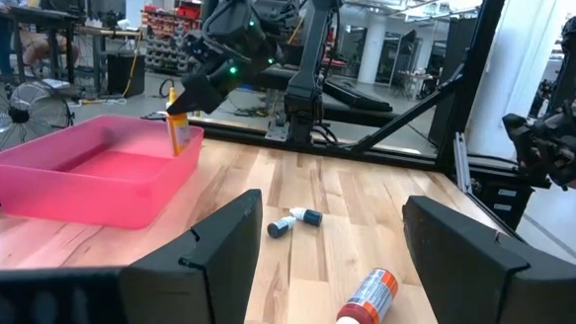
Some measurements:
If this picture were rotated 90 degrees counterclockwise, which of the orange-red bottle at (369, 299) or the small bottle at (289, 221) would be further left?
the small bottle
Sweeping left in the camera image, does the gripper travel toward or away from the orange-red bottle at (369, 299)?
away from
